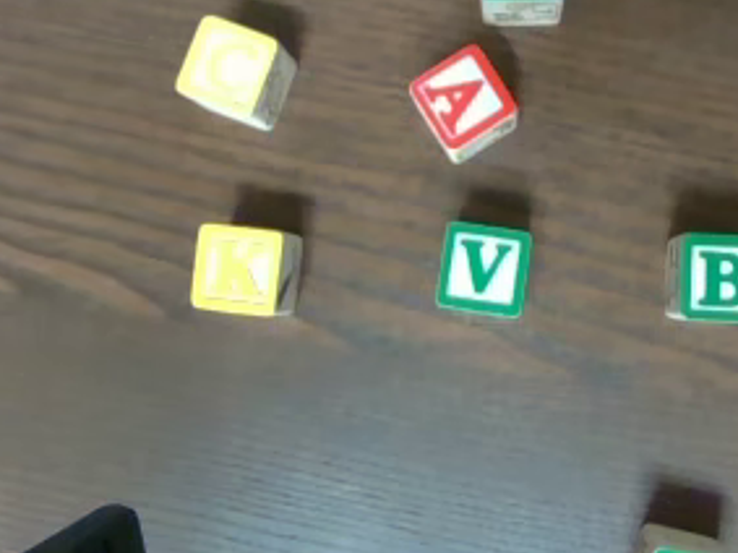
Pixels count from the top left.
**What's the camera's distance to the spot at pixel x=679, y=45 (centimetres)? A rough figure will do. Just the number.**
31

**What's the camera's distance to the spot at pixel x=37, y=442 (centimetres)? A rough figure will do. Just the number.**
35

**What's the camera's distance to the spot at pixel x=95, y=301 (centimetres)? A rough figure will do. Just the number.**
35

**What's the camera's distance to the spot at pixel x=569, y=395 (centimetres)? A rough figure will do. Just the number.**
32

